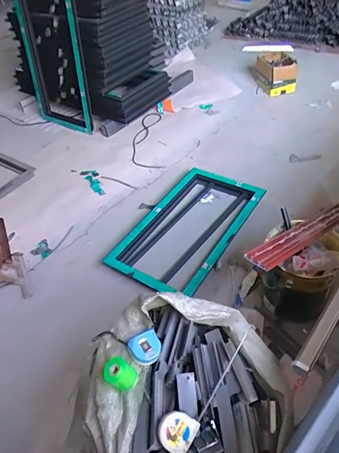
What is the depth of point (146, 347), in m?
0.793
